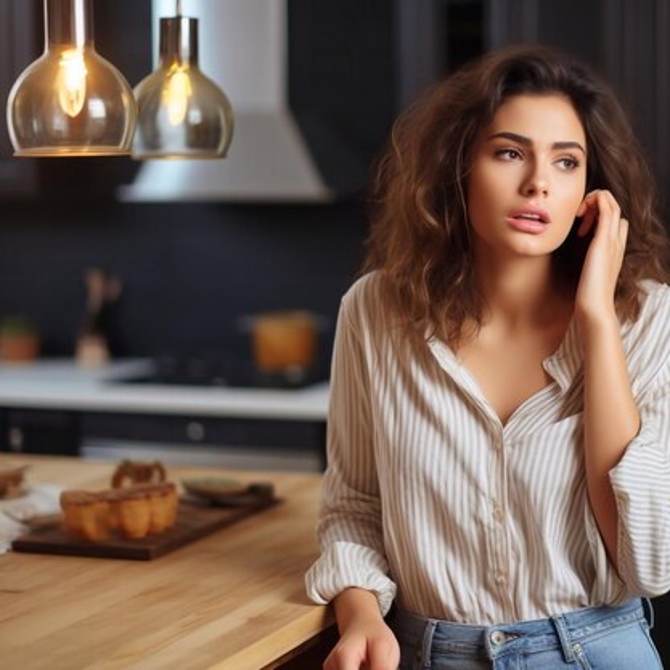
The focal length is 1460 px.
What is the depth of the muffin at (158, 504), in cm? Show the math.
Edges: (151, 483), (163, 532)
Actual size ≈ 7.9 cm
Apparent size = √((163 - 151)² + (532 - 483)²) = 50 px
Distance from the camera = focal length · actual size / apparent size = 1460 · 7.9 / 50 = 230.7 cm
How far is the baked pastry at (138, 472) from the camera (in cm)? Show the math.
Edges: (111, 478), (166, 470)
Actual size ≈ 9.6 cm
Apparent size = √((166 - 111)² + (478 - 470)²) = 56 px
Distance from the camera = focal length · actual size / apparent size = 1460 · 9.6 / 56 = 250.3 cm
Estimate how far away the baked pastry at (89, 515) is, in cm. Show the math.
Edges: (62, 516), (111, 516)
Actual size ≈ 7.6 cm
Apparent size = 111 - 62 = 49 px
Distance from the camera = focal length · actual size / apparent size = 1460 · 7.6 / 49 = 226.4 cm
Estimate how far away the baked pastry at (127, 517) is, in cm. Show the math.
Edges: (130, 489), (130, 539)
Actual size ≈ 7.8 cm
Apparent size = 539 - 489 = 50 px
Distance from the camera = focal length · actual size / apparent size = 1460 · 7.8 / 50 = 227.8 cm
